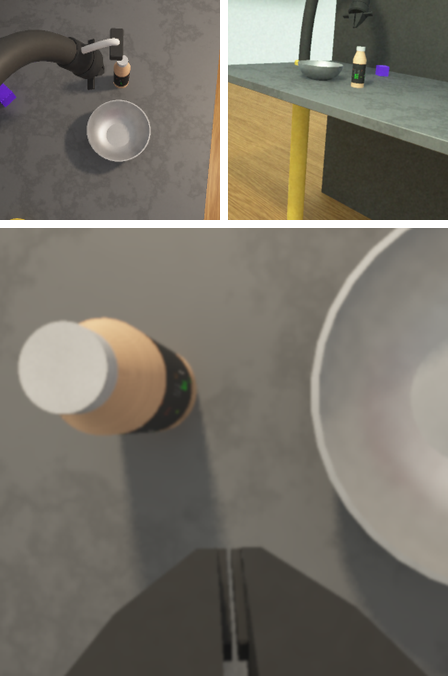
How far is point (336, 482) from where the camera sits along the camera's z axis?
0.898 ft

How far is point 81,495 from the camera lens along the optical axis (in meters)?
0.35

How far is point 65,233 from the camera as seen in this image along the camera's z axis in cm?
34.2

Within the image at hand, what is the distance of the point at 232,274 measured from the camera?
1.094 feet

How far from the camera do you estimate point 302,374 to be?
33.2 cm

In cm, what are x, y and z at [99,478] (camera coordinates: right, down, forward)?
(-6.9, 1.4, 34.7)

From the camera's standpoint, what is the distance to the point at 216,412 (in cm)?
33.8

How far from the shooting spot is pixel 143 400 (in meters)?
0.24

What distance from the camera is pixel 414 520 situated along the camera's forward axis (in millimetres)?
304

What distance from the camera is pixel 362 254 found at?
32.6cm
